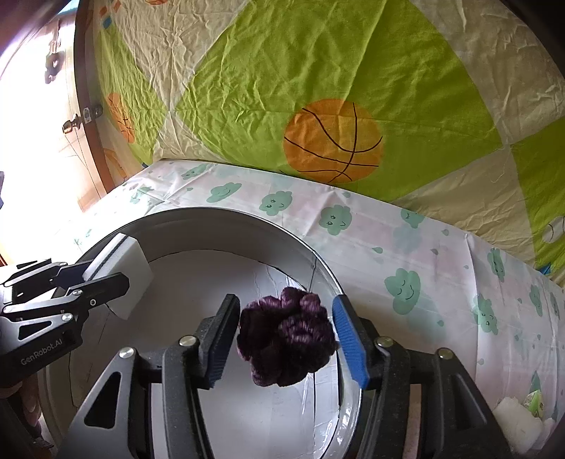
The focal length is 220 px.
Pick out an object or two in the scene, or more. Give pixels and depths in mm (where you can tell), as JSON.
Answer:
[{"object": "dark purple fluffy scrunchie", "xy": [286, 335], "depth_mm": 99}, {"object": "sponge", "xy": [124, 261], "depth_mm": 137}, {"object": "wooden door", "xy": [71, 117]}]

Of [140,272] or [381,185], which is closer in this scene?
[140,272]

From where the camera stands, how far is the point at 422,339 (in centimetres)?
16.2

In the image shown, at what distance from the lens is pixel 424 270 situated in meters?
0.222

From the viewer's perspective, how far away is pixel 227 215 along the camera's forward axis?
194 millimetres

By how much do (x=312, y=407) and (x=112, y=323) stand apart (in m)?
0.206

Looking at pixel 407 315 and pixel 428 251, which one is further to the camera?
pixel 428 251

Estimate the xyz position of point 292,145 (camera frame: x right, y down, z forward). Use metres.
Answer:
(0.012, -0.147, 0.303)

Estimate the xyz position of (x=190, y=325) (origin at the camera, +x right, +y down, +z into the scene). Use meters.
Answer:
(-0.085, 0.074, 0.172)

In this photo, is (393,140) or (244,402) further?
(393,140)

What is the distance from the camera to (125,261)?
0.453 ft

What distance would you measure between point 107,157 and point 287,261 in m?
0.784

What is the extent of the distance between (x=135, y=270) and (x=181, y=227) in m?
0.072

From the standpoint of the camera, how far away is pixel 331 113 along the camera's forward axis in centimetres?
24.2

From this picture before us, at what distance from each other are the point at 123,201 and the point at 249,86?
1.049 ft

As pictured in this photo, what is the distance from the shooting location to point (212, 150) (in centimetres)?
37.5

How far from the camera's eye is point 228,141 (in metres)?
0.343

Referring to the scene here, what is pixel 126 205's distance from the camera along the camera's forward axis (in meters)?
0.329
